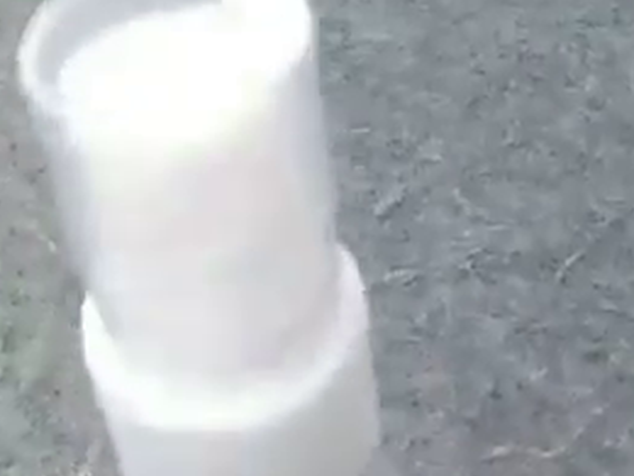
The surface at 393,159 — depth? 17.1 inches
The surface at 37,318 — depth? 14.9 inches
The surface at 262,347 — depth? 3.6 inches
